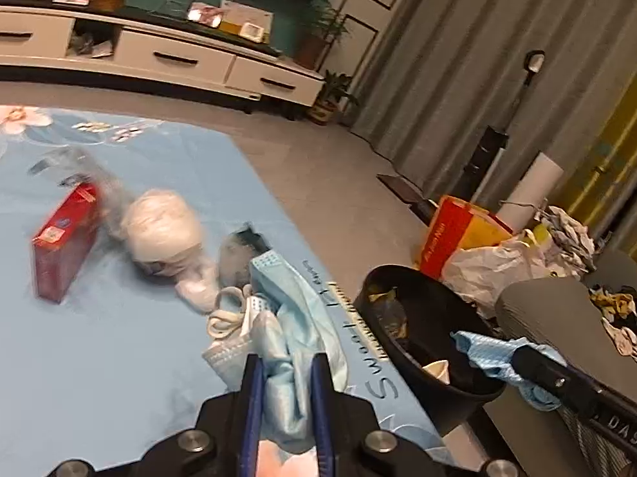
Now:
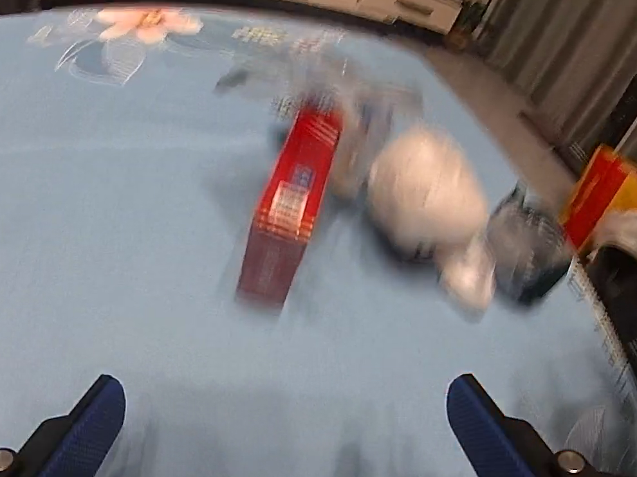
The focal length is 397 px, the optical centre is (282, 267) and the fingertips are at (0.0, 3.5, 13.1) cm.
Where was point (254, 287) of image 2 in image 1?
[41, 287]
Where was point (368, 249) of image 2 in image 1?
[126, 271]
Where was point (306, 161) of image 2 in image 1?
[68, 212]
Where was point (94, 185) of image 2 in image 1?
out of view
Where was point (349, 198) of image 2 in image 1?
[121, 241]
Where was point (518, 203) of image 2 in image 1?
[237, 232]
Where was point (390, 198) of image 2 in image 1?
[126, 233]
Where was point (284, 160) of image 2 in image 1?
[56, 213]
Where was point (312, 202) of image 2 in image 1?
[64, 233]
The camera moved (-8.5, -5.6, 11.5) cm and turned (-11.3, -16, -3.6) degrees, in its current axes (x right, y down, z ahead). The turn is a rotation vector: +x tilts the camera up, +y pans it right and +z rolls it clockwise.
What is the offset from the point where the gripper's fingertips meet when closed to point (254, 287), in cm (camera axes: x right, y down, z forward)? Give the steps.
Same point in image 1: (41, 287)
Lens distortion: noticeable, but triangulation still works here
Corrected for the turn = (41, 287) rotated by (11.3, 16, 3.6) degrees = (174, 200)
Shift in y = 200 - 287 = -87 px
Pixels from centre = 200 - 267 = -67 px
Depth = (focal length · move down - pixels from centre · move ahead) / shift = (397 · (-5.6) - (-67) · 11.5) / (-87) = (-2223.2 - (-770.5)) / (-87) = -1452.7 / (-87) = 16.7 cm
Right of the camera = (x - centre x) · depth / focal length = (254 - 282) · 16.7 / 397 = -1.2 cm
Down from the camera = (y - centre y) · depth / focal length = (287 - 267) · 16.7 / 397 = 0.8 cm
Offset = (right, down, depth) - fingertips = (-1.2, 0.8, 16.7) - (0.0, 3.5, 13.1) = (-1.2, -2.7, 3.6) cm
Between the fingers? no
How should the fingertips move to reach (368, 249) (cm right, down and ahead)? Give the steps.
Same point in image 1: (126, 271)
Lens distortion: too large to triangulate
Depth by eye ≈ 21.8 cm
Right of the camera = (x - centre x) · depth / focal length = (368 - 282) · 21.8 / 397 = 4.7 cm
Down from the camera = (y - centre y) · depth / focal length = (249 - 267) · 21.8 / 397 = -1.0 cm
Offset = (right, down, depth) - fingertips = (4.7, -1.0, 21.8) - (0.0, 3.5, 13.1) = (4.7, -4.5, 8.7) cm
Between the fingers? no
